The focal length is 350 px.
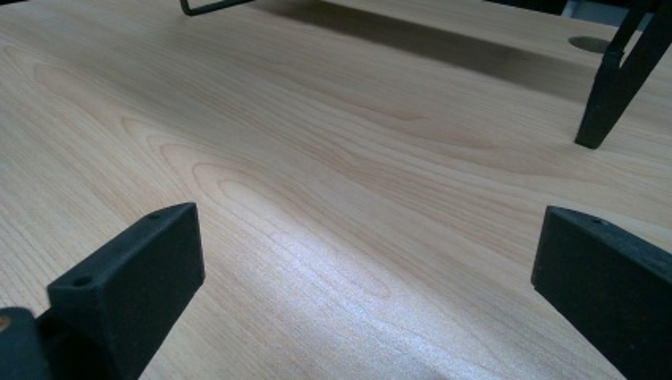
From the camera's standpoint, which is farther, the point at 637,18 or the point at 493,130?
the point at 637,18

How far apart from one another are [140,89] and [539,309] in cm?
41.0

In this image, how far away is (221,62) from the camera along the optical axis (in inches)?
16.79

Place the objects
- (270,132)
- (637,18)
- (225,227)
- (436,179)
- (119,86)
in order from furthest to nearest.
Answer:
(637,18)
(119,86)
(270,132)
(436,179)
(225,227)

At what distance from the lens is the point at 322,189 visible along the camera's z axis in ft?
0.869

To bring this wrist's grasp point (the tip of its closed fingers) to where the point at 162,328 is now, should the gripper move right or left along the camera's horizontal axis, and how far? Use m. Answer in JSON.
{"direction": "left", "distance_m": 0.046}

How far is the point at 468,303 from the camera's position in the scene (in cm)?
19.8

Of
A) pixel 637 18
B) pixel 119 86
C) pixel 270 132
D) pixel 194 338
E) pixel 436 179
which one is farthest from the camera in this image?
pixel 637 18

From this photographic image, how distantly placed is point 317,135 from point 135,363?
26.8 cm

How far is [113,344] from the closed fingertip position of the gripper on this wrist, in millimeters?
74

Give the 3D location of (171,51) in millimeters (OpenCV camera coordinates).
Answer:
(-212, -179, 444)

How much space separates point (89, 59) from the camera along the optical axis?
418 mm

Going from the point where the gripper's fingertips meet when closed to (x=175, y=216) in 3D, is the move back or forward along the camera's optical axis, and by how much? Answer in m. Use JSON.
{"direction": "back", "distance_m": 0.032}

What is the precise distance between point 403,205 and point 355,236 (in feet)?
0.156

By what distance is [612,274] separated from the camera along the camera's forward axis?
0.073 meters

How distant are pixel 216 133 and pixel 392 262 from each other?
0.199m

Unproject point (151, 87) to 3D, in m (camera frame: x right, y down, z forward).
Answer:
(-0.201, -0.111, 0.373)

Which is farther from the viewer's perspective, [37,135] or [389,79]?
[389,79]

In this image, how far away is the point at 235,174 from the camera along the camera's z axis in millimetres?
274

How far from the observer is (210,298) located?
195 millimetres

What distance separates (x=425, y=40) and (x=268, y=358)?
18.71 inches

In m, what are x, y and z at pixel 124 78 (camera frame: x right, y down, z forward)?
(-0.239, -0.126, 0.387)

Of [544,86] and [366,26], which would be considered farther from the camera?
[366,26]

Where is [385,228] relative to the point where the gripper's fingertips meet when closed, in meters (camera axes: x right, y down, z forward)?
(0.026, 0.020, 0.125)

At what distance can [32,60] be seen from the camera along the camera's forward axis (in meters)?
0.406

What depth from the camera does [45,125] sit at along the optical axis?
313mm

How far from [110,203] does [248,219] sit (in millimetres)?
102
